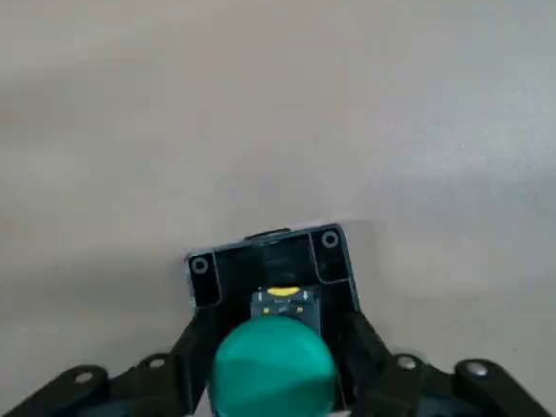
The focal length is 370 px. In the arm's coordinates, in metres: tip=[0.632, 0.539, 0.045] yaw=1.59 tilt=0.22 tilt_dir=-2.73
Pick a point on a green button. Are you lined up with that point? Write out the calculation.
Green button: pixel (272, 369)
Spot straight below the gripper: (284, 318)
Error right in the picture ≈ 0.001 m
Error up in the picture ≈ -0.007 m
Picture right, in the arm's axes = (cos(yaw), sin(yaw)) = (cos(1.59), sin(1.59)) = (-0.019, 1.000)
Picture up, in the arm's axes = (-sin(yaw), cos(yaw)) = (-1.000, -0.019)
Move = error right * picture right + error up * picture up = 0.001 * (-0.019, 1.000) + (-0.007) * (-1.000, -0.019) = (0.007, 0.001) m
Goal = tip + move = (0.632, 0.539) + (0.007, 0.001) = (0.639, 0.540) m
Length of the move = sqrt(0.007^2 + 0.001^2) = 0.007 m
Lined up (within 0.02 m)? 0.007 < 0.02, so yes
